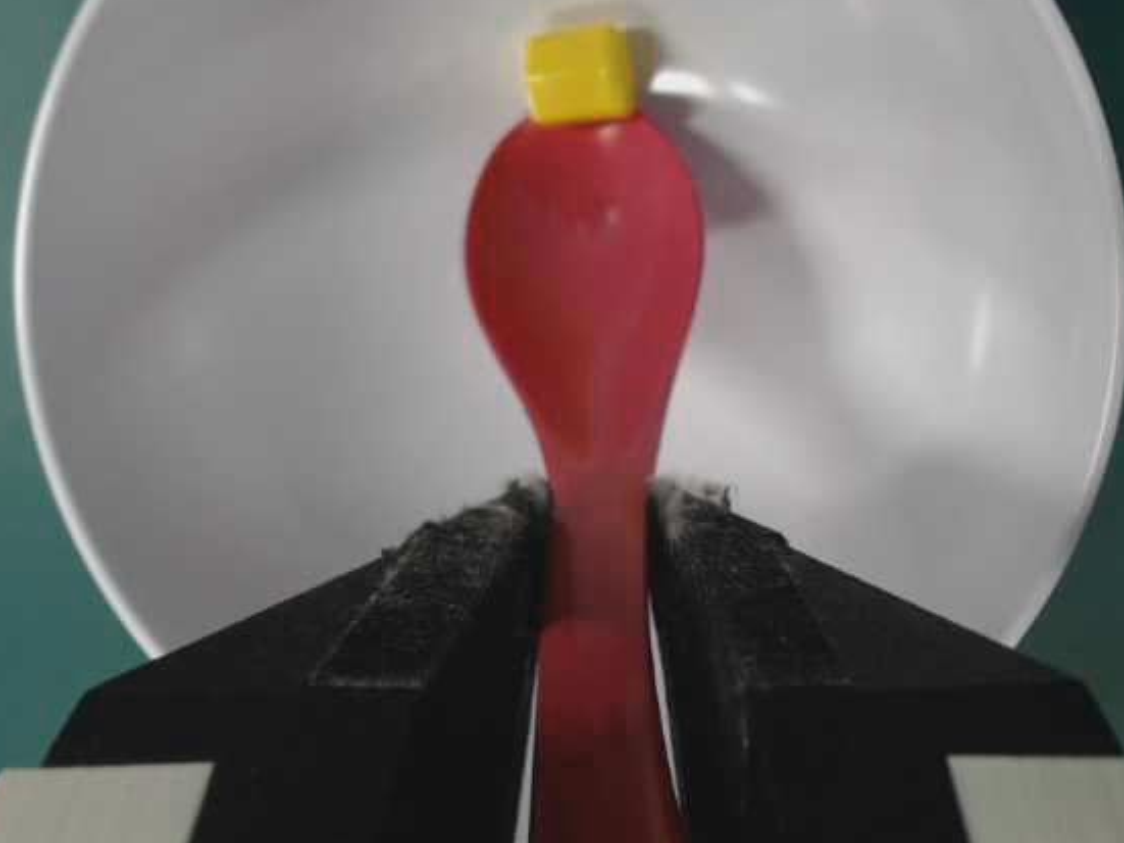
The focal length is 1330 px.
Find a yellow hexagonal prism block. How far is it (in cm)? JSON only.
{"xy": [580, 74], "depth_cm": 18.9}
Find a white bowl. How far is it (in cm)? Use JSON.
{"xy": [241, 360], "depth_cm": 21.1}
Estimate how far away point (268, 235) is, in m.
0.211
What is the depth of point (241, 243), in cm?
20.8
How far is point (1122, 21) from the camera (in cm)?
21.1
